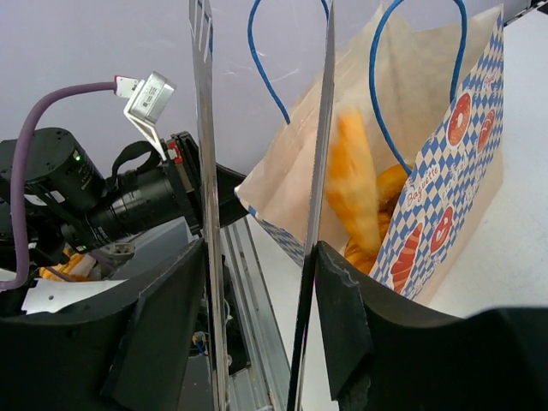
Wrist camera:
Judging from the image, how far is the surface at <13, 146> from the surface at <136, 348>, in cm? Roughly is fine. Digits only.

26

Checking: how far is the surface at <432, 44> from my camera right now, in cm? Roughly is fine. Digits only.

33

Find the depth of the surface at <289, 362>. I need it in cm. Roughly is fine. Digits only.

50

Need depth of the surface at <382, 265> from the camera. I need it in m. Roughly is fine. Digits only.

0.26

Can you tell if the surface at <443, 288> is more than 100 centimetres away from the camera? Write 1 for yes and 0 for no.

0

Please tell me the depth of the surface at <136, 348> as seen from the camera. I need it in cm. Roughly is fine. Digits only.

7

